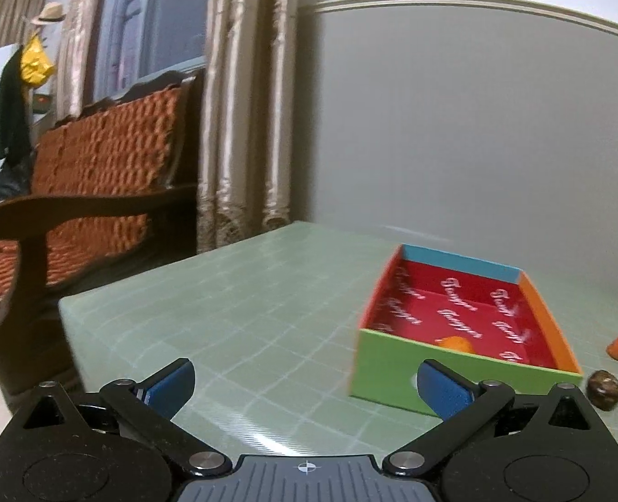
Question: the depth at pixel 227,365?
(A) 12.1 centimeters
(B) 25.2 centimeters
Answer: (B)

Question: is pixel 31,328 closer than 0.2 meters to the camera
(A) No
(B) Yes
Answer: (A)

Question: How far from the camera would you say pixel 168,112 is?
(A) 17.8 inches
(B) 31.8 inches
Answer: (B)

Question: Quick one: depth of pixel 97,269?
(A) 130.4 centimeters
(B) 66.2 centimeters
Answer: (B)

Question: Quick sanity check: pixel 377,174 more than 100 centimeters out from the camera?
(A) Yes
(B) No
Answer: (B)

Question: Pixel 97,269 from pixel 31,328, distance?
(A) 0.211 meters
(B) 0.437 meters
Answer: (A)

